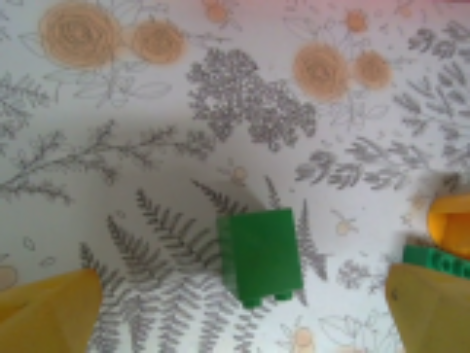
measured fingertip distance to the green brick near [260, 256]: 0.037 meters
